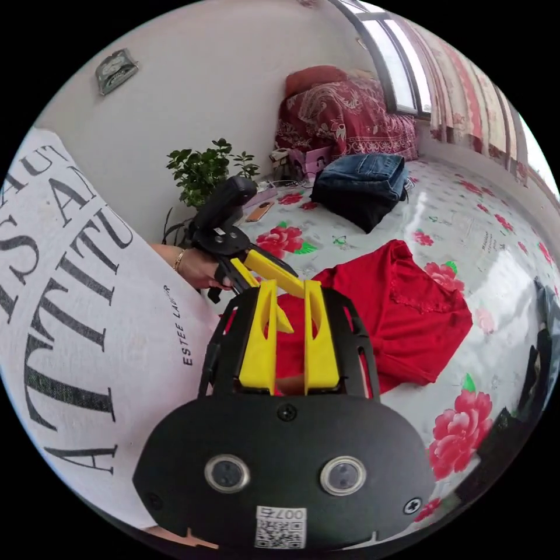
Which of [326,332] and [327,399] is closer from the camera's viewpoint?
[327,399]

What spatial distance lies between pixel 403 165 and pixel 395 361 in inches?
26.86

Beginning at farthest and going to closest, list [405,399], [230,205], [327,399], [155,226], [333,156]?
[155,226]
[333,156]
[405,399]
[230,205]
[327,399]

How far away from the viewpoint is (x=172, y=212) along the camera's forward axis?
1005mm

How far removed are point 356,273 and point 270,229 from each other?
429 millimetres

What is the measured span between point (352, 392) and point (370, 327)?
32.2cm

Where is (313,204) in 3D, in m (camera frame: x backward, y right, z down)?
(-0.727, 0.172, -0.386)

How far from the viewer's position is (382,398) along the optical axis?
23.0 centimetres

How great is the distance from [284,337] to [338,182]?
1.933 ft

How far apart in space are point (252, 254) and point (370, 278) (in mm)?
328

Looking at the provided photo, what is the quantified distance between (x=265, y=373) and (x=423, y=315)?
16.11 inches

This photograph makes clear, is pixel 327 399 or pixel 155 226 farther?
pixel 155 226

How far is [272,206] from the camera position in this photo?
844mm

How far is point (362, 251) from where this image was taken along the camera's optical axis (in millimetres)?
465

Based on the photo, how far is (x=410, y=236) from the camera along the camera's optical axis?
44.3 centimetres

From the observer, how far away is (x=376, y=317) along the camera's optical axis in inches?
12.83

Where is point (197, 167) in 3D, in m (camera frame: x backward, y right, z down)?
(-0.627, -0.397, -0.578)

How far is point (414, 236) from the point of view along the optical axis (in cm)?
43.8

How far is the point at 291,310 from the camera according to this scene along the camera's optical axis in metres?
0.403

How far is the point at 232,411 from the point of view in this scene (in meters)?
0.044

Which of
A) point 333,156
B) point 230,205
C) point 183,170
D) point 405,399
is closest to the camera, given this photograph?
point 230,205

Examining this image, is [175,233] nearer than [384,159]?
No

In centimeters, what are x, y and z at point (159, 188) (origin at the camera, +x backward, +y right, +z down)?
(-86.8, -84.7, -68.5)
